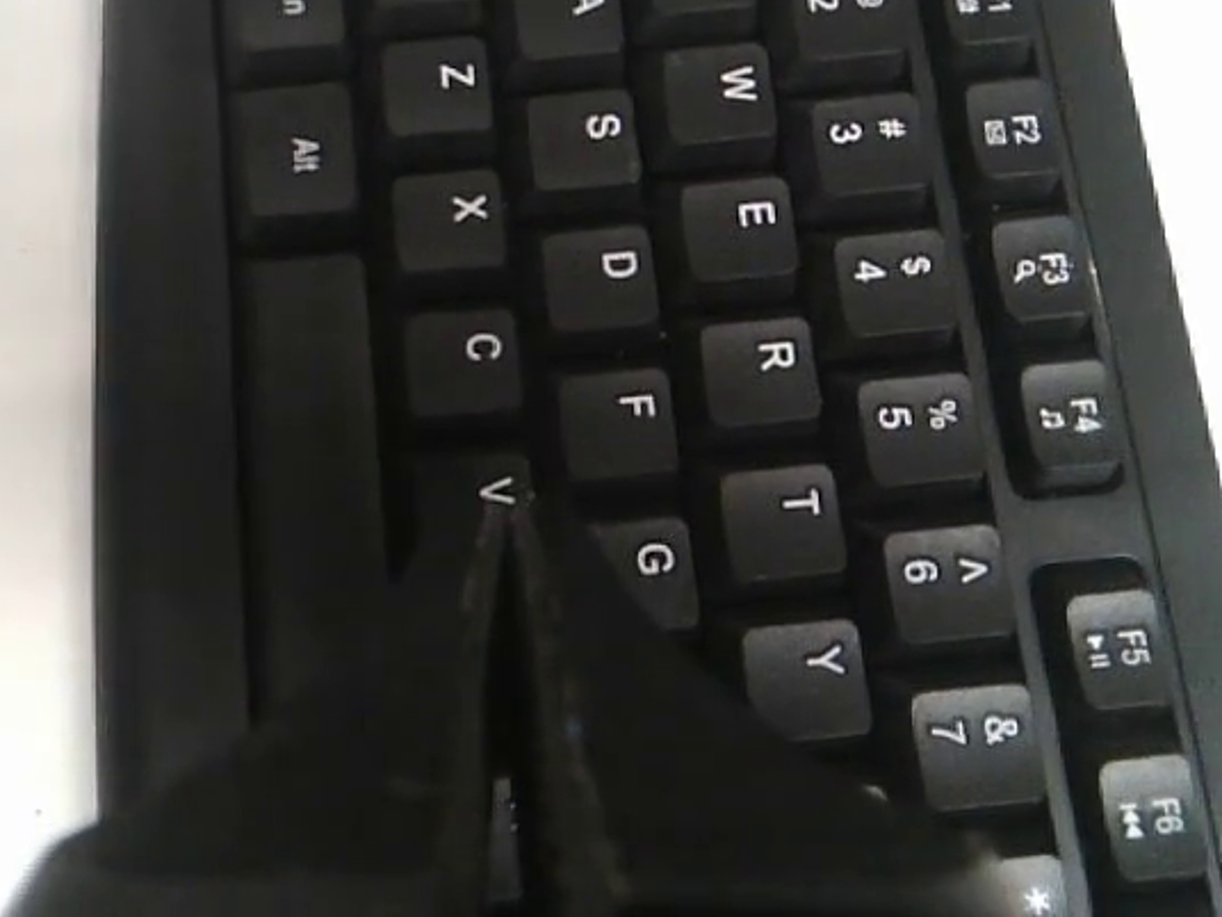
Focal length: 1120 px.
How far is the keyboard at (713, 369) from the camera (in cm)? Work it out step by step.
Actual size ~ 14.4 cm
Edges: (99, 369), (1193, 369)
Apparent size = 1193 - 99 = 1094 px
Distance = focal length * actual size / apparent size = 1120 * 14.4 / 1094 = 14.7 cm
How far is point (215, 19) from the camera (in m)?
0.16
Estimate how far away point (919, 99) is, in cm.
15.4
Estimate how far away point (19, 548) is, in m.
0.15
